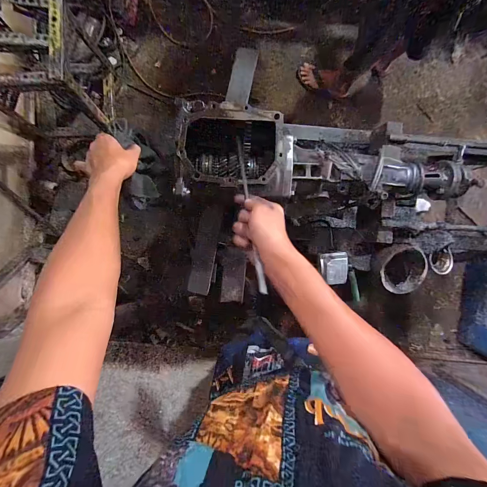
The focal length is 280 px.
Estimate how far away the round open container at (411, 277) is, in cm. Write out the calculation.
Opposite edges: (403, 244), (403, 294)
Real span ≈ 13.2 cm
Span in the image = 294 - 244 = 50 px
Distance from the camera = focal length × real span / span in the image = 280 × 13.2 / 50 = 73.9 cm
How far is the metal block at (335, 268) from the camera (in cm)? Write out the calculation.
Opposite edges: (333, 252), (333, 285)
Real span ≈ 8.6 cm
Span in the image = 285 - 252 = 33 px
Distance from the camera = focal length × real span / span in the image = 280 × 8.6 / 33 = 73.0 cm
